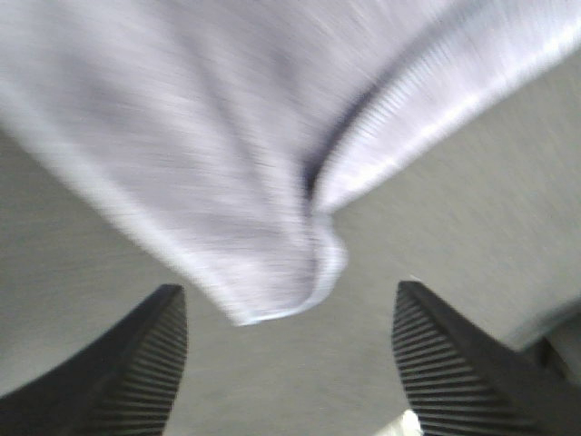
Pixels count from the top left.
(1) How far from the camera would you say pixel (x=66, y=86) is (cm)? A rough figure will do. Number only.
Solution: 16
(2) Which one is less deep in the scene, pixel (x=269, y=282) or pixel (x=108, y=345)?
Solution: pixel (x=108, y=345)
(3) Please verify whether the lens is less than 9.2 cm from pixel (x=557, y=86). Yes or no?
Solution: no
